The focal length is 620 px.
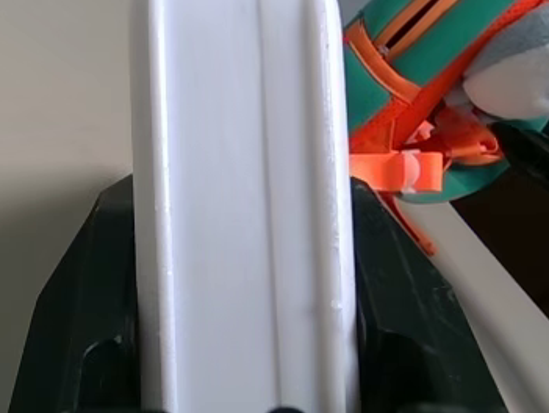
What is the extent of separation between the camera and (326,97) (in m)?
0.085

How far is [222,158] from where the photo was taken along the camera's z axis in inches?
3.29

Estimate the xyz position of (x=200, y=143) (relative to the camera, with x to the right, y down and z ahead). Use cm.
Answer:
(-1.0, -0.9, 8.3)

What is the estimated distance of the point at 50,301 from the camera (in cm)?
8.3

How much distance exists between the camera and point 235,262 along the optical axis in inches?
3.26

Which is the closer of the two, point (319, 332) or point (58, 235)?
point (319, 332)

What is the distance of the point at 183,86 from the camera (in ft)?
0.273

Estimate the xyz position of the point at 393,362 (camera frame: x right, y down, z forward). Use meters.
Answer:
(0.015, 0.020, 0.083)

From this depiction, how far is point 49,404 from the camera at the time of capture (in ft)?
0.228

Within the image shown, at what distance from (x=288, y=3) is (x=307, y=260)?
0.117 ft

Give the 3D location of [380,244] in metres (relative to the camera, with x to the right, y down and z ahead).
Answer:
(0.016, 0.006, 0.096)

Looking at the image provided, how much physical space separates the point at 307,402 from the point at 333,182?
0.095 ft

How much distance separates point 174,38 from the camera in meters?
0.083

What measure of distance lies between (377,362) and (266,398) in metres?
0.015

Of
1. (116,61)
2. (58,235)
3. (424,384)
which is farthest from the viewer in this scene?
(116,61)

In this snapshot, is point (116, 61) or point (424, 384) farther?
point (116, 61)

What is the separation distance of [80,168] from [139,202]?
198 millimetres

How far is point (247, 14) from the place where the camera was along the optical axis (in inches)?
3.35

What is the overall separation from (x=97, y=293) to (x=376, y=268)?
1.56 inches

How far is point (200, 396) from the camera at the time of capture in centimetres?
8.1

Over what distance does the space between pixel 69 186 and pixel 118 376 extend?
18.8 centimetres

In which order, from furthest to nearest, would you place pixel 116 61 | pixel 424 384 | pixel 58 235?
pixel 116 61
pixel 58 235
pixel 424 384

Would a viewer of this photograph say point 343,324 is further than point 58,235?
No
